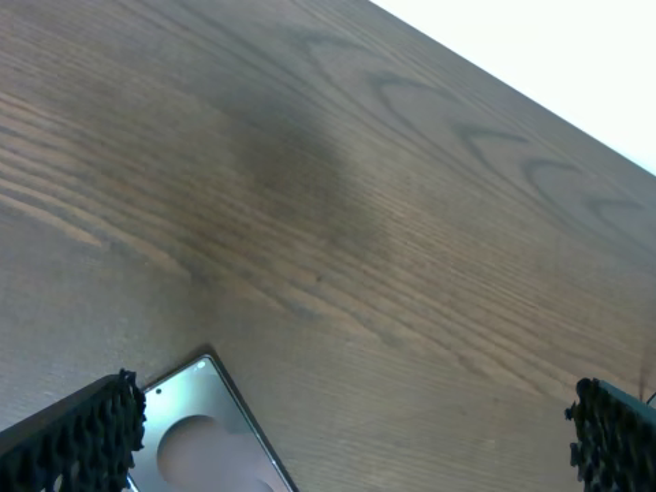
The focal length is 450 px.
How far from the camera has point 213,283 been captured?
34.1cm

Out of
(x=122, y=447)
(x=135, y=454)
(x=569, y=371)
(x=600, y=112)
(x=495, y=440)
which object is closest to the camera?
(x=122, y=447)

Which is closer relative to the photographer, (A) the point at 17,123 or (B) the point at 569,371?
(A) the point at 17,123

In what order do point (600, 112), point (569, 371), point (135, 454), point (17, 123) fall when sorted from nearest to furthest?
point (135, 454)
point (17, 123)
point (569, 371)
point (600, 112)

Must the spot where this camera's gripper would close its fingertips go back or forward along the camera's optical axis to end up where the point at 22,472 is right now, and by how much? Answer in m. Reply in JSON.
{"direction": "back", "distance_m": 0.026}

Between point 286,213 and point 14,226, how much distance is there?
185 mm

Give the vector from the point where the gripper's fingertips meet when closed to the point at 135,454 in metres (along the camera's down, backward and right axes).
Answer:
(0.100, -0.199, -0.130)

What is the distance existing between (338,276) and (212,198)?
0.119 m

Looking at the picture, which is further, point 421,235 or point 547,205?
point 547,205

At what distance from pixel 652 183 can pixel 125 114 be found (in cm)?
65.8

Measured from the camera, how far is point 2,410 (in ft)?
0.913

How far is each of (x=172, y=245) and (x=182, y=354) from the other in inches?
3.14

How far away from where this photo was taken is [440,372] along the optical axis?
38.7 cm

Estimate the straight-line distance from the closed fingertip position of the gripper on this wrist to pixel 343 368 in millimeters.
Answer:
271

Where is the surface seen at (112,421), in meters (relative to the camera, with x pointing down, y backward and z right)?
(0.034, -0.090, -0.042)

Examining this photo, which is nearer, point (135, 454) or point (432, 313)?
point (135, 454)

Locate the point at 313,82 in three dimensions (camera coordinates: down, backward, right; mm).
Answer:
(-155, -424, -13)

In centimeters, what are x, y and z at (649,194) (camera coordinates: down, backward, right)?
(-7.2, -57.7, 44.8)

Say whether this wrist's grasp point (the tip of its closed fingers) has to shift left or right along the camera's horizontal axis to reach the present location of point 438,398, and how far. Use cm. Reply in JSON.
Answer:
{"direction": "right", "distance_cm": 8.9}

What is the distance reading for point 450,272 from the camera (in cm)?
41.9

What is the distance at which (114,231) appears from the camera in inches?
12.87

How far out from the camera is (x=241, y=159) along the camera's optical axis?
1.234 feet

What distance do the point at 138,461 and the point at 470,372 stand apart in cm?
27.3

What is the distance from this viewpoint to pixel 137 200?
0.338 m

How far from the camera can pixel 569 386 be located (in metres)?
0.434

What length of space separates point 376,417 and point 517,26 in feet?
1.378

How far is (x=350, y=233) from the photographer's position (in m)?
0.393
